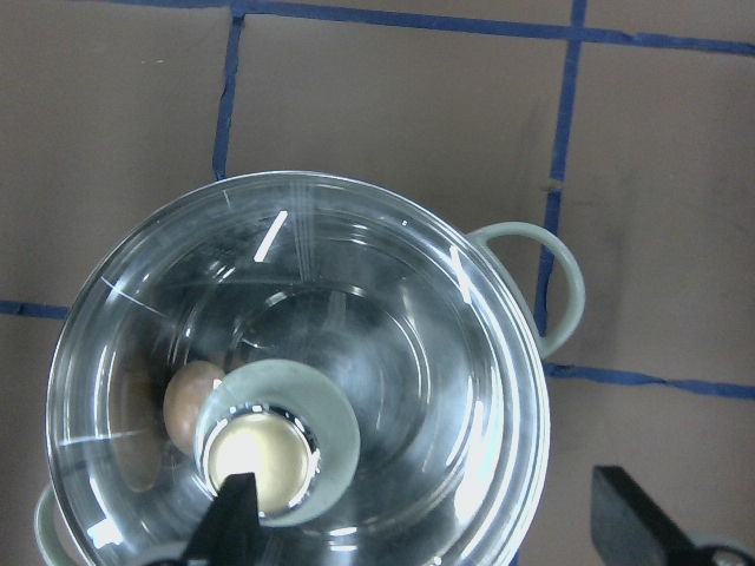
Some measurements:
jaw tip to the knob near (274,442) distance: 6.3 centimetres
